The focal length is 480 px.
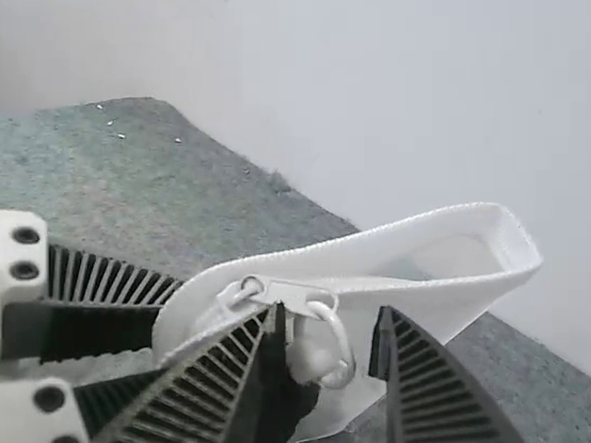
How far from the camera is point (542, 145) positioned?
39.5 cm

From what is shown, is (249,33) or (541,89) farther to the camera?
(249,33)

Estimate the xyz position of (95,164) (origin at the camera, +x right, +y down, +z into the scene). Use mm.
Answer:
(-213, -60, 529)

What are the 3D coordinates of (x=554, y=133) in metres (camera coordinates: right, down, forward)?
(0.213, -0.072, 0.386)

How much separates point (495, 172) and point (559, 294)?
0.122m

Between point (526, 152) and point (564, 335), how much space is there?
0.170 m

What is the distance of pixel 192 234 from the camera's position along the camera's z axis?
1.519 ft

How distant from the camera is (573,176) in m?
0.385

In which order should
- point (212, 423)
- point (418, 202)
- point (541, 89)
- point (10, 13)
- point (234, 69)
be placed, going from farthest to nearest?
1. point (10, 13)
2. point (234, 69)
3. point (418, 202)
4. point (541, 89)
5. point (212, 423)

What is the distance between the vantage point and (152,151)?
57.7cm

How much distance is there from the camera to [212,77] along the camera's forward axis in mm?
633

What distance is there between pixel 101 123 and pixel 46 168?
0.120 metres

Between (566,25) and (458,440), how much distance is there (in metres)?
0.382

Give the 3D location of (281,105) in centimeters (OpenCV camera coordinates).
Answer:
(-1.7, -13.7, 56.9)

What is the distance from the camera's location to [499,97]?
0.406m

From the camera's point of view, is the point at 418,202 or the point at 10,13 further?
the point at 10,13

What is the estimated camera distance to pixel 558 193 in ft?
1.301

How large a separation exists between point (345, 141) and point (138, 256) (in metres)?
0.244

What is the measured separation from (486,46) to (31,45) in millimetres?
857

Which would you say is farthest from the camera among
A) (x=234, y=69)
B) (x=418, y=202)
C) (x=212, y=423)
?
(x=234, y=69)

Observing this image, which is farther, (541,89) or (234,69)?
(234,69)

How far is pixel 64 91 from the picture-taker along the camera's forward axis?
0.892 meters

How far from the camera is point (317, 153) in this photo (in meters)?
0.552
